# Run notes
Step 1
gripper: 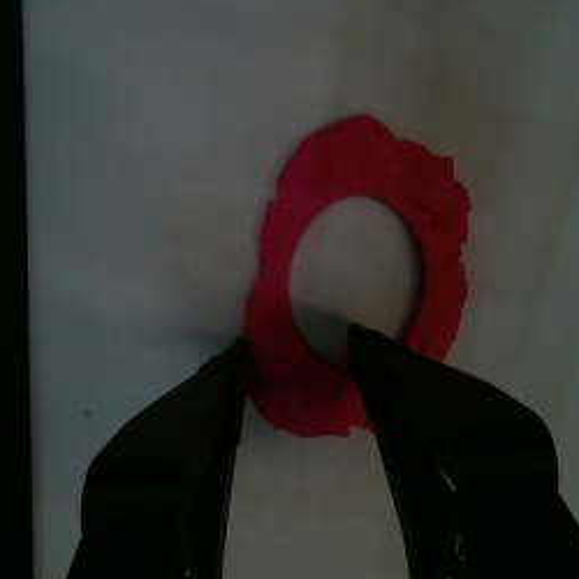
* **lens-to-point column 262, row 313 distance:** 14.3 centimetres.
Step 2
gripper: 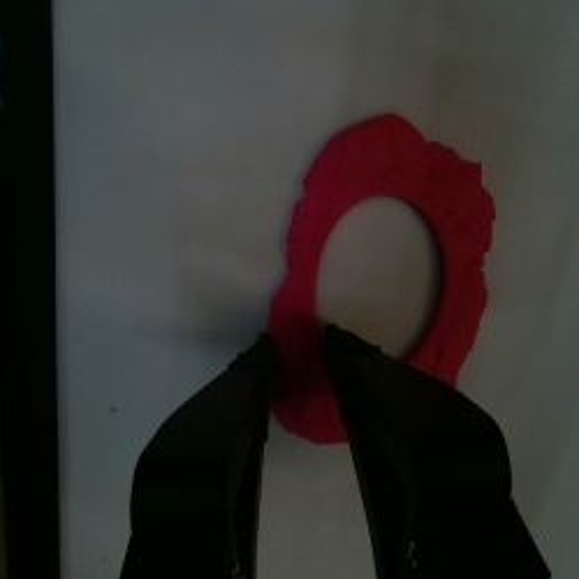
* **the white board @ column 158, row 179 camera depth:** 13.1 centimetres.
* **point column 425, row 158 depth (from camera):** 13.6 centimetres.
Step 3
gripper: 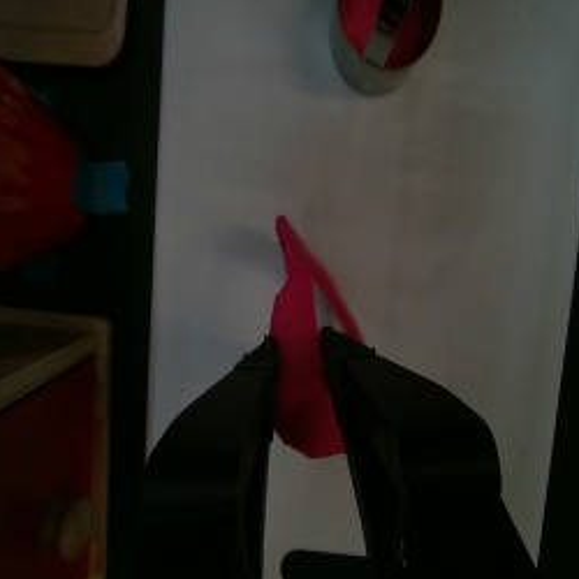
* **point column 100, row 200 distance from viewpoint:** 24.2 centimetres.
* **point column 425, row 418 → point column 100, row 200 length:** 23.6 centimetres.
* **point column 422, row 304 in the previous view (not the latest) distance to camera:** 15.0 centimetres.
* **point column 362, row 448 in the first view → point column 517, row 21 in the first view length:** 14.1 centimetres.
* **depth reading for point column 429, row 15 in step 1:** 13.1 centimetres.
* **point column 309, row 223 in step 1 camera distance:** 13.8 centimetres.
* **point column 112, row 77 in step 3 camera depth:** 23.8 centimetres.
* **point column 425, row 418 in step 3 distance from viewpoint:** 7.8 centimetres.
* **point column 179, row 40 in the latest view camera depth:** 23.6 centimetres.
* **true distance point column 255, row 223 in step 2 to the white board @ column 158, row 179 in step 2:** 3.7 centimetres.
